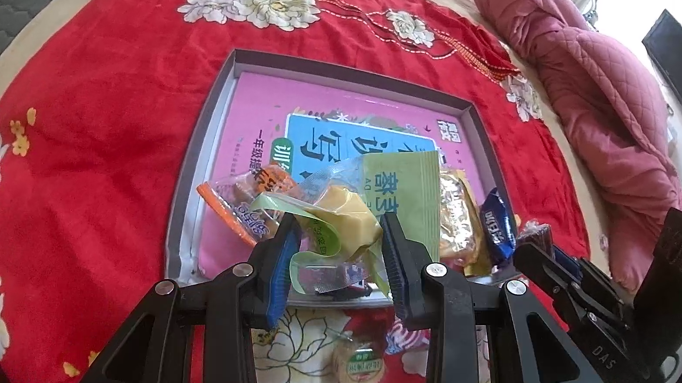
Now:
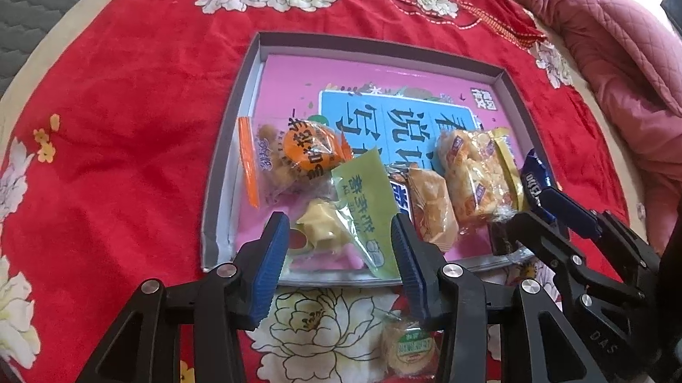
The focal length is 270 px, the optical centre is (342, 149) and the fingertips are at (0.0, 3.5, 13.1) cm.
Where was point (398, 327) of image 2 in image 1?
[349, 347]
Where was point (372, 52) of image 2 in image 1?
[343, 78]
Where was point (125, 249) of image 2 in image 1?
[93, 252]
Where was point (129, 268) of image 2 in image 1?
[96, 272]
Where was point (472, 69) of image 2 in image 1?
[440, 101]
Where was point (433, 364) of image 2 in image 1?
[383, 382]
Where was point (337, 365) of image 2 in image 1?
[291, 379]
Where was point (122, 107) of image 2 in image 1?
[98, 110]
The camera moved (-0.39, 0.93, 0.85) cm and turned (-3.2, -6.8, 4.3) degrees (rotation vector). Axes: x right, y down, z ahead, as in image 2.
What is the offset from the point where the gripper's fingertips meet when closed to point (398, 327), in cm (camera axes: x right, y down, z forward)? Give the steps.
Same point in image 1: (349, 347)
Lens distortion: too large to triangulate
Estimated depth ~ 14.1 cm
Right of the camera ~ 3.5 cm
Down from the camera ~ 11.3 cm
From the fingertips = (right, down, depth) - fingertips = (3.5, 11.3, 14.1) - (0.0, 3.5, 13.1) = (3.5, 7.8, 1.0) cm
If I closed now, would that point be between the fingertips? no
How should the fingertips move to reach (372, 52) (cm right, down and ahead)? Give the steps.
Same point in image 1: (343, 78)
Lens distortion: small
Without the rotation = (343, 78) rotated by (3.2, 6.8, -4.3) degrees = (369, 60)
Shift in y = 60 - 52 = 8 px, too small to triangulate
Estimated depth ~ 27.3 cm
Right of the camera ~ 3.1 cm
Down from the camera ~ -10.4 cm
From the fingertips = (right, down, depth) - fingertips = (3.1, -10.4, 27.3) - (0.0, 3.5, 13.1) = (3.1, -13.9, 14.2) cm
If I closed now, would that point be between the fingertips? no
